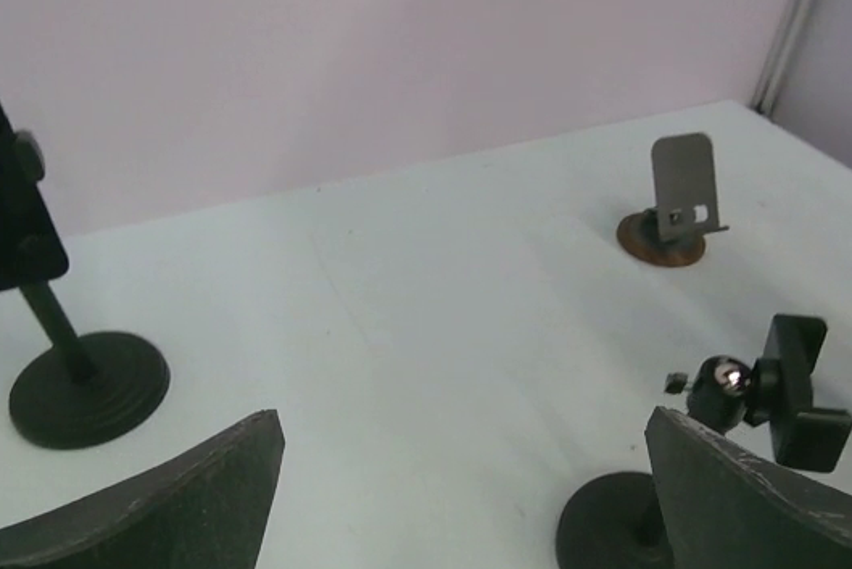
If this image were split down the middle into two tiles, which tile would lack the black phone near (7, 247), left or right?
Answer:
Right.
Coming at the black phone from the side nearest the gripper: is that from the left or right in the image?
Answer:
Right.
